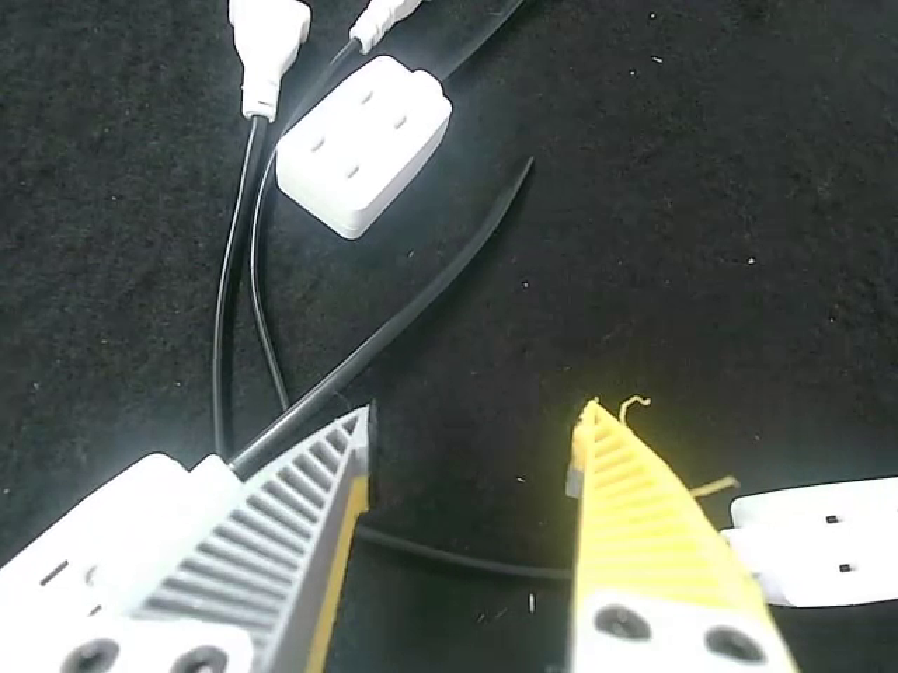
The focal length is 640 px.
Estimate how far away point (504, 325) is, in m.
0.182
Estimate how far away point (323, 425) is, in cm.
16.2
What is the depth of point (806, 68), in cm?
24.4
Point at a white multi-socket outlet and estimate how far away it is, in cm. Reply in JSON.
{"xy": [357, 150], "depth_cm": 17.1}
